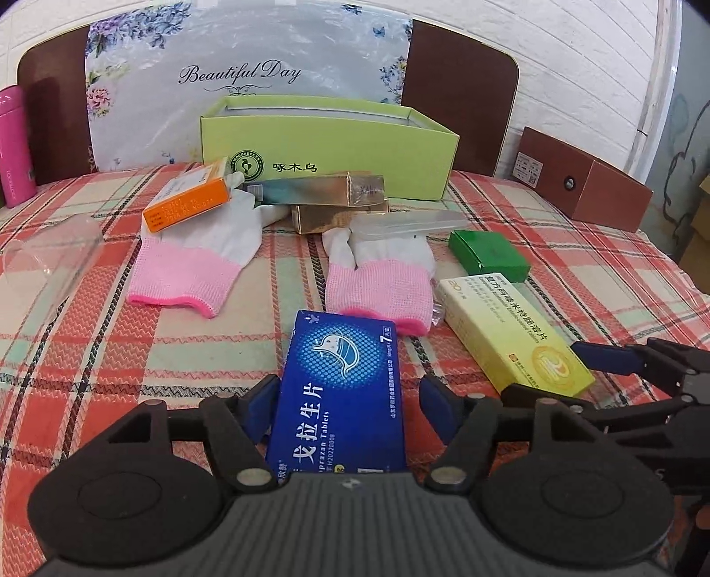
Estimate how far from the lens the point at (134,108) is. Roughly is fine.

34 cm.

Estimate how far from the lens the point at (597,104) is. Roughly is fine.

48 cm.

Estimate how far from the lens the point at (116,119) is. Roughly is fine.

34 cm.

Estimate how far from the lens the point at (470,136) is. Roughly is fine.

49 cm.

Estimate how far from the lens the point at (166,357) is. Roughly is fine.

17 cm.

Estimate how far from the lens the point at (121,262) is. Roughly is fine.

22 cm.

